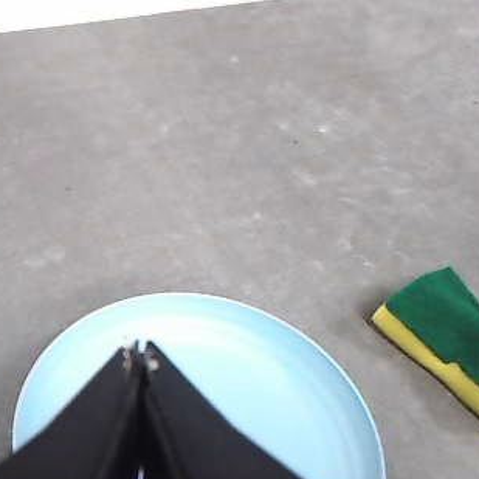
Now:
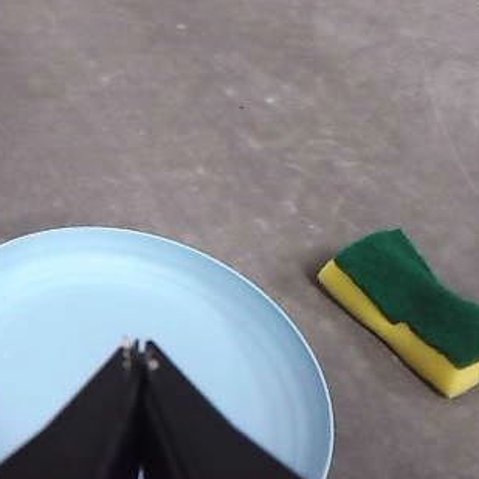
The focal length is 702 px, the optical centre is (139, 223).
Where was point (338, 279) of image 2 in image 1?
[390, 323]
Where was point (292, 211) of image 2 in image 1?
[347, 249]
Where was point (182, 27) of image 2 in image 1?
[235, 60]
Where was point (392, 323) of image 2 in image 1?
[445, 362]
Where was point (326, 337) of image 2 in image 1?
[381, 378]
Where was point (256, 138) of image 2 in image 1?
[311, 174]
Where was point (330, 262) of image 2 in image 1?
[383, 307]
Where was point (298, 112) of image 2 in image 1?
[352, 139]
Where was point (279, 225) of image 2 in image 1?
[335, 265]
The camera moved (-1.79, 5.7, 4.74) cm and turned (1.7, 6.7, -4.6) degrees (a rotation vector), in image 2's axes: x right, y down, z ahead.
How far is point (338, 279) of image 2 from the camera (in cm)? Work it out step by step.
Match in image 1: (390, 323)
Lens distortion: small
With the camera's turn undone = (390, 323) rotated by (-1.7, -6.7, 4.6) degrees = (293, 357)
Shift in y = 357 - 279 = 78 px
Pixels from centre = 357 - 223 = 134 px
Depth = (focal length * move down - pixels from centre * move ahead) / shift = (702 * 5.7 - 134 * 4.74) / 78 = (4001.4 - 635.16) / 78 = 3366.24 / 78 = 43.2 cm
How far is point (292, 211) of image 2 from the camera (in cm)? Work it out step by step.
Match in image 1: (347, 249)
Lens distortion: small
With the camera's turn undone = (347, 249) rotated by (-1.7, -6.7, 4.6) degrees = (257, 282)
Shift in y = 282 - 211 = 71 px
Pixels from centre = 282 - 223 = 59 px
Depth = (focal length * move down - pixels from centre * move ahead) / shift = (702 * 5.7 - 59 * 4.74) / 71 = (4001.4 - 279.66) / 71 = 3721.74 / 71 = 52.4 cm
